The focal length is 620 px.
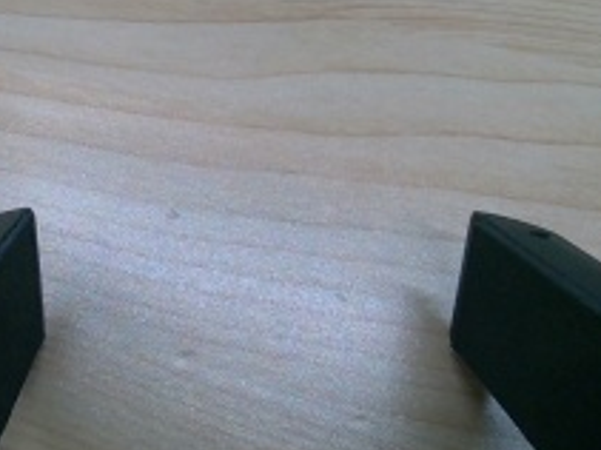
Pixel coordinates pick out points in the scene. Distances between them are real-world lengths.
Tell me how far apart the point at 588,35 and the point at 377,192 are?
66 millimetres

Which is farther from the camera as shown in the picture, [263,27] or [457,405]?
[263,27]

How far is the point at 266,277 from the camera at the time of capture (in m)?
0.11

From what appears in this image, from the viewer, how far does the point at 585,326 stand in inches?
2.79

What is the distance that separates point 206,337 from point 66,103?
57mm

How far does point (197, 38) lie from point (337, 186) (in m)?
0.05

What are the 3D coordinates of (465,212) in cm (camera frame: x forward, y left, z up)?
(12.0, -3.0, 0.2)

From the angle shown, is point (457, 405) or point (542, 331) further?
point (457, 405)

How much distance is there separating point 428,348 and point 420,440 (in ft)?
0.05

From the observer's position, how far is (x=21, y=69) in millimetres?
122

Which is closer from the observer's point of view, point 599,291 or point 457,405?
point 599,291

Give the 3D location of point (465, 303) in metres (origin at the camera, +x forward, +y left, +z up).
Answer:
(0.093, -0.023, -0.011)

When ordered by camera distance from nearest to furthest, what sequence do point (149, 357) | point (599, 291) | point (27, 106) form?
point (599, 291)
point (149, 357)
point (27, 106)

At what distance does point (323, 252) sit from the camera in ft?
0.37

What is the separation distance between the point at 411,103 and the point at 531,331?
64mm

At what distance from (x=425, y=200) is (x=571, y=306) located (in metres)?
0.05

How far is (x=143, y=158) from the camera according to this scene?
0.380 feet

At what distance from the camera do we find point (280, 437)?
95mm

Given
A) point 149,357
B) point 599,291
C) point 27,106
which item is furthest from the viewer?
point 27,106

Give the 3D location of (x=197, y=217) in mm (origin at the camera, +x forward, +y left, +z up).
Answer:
(111, 19, 1)

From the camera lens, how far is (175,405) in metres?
0.10

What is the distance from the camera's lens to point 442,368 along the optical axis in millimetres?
104

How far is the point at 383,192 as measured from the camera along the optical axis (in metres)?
0.12
